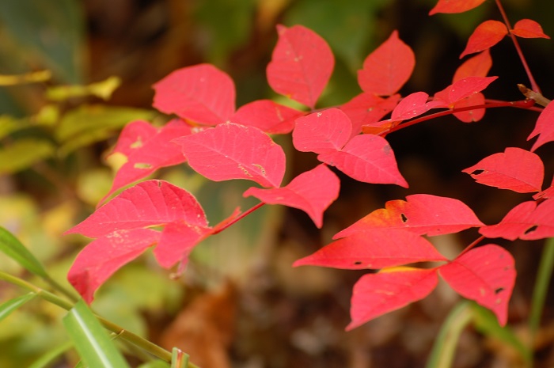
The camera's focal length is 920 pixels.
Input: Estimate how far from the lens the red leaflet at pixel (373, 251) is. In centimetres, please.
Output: Roughly 34.2 centimetres.
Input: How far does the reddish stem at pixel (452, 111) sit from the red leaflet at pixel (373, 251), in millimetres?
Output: Roughly 69 millimetres.
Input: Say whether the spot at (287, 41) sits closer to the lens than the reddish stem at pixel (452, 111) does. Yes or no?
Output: No.
